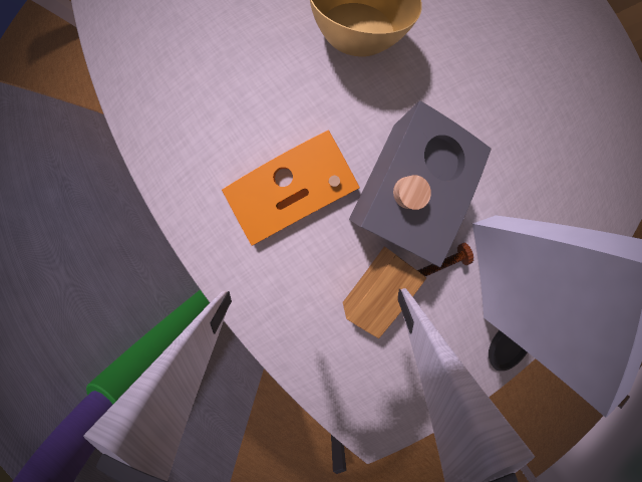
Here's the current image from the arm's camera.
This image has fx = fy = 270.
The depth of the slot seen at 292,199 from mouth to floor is 10 mm.
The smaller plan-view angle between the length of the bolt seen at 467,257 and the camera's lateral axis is 21°.
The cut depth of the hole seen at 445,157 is 12 mm.
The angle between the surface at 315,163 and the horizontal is 0°.
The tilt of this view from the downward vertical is 9°.
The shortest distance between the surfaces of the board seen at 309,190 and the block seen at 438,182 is 5 mm.
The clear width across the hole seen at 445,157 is 35 mm.
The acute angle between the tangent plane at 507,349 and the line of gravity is 90°.
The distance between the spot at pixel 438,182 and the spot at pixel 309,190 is 116 mm.
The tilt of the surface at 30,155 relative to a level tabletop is 90°.
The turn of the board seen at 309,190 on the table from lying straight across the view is 28°.
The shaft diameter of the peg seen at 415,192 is 23 mm.
